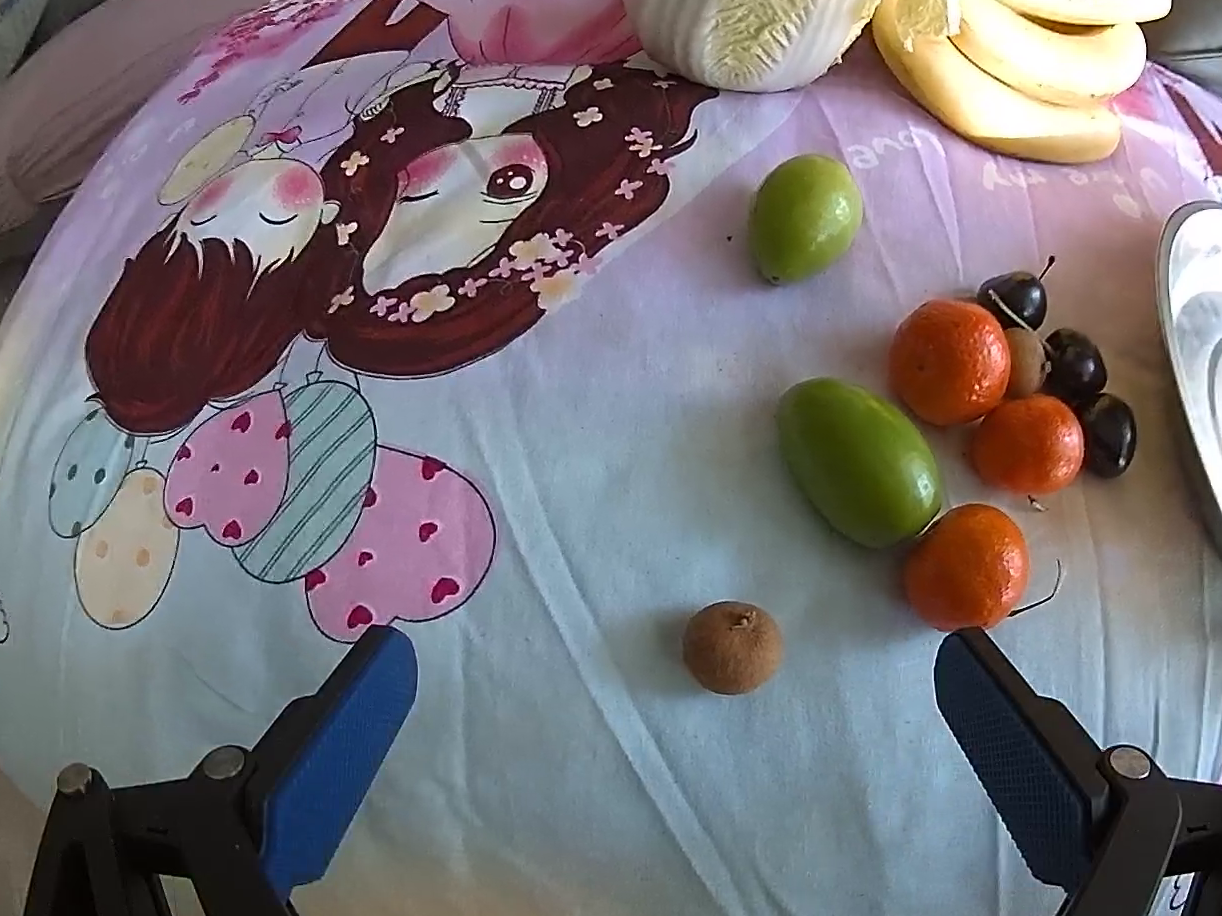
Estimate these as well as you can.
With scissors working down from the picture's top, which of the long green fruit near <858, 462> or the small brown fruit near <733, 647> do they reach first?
the long green fruit

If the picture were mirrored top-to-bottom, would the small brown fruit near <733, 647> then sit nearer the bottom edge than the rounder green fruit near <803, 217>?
no

